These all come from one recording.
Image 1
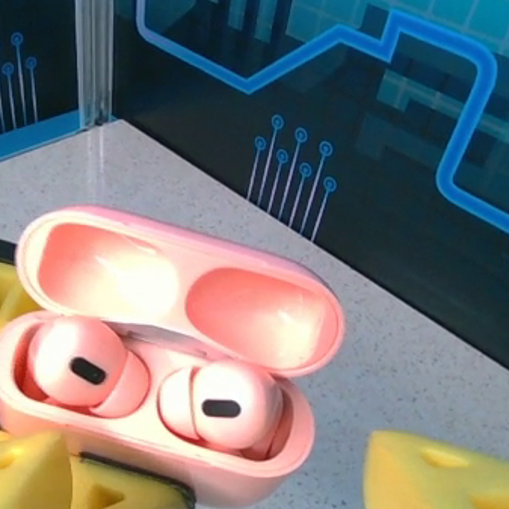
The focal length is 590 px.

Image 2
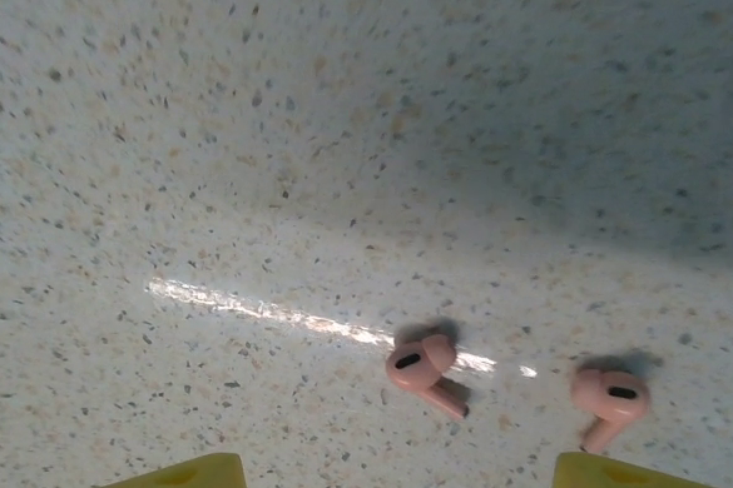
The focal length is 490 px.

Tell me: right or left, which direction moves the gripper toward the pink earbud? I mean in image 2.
right
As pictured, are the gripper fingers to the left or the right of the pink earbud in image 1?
right
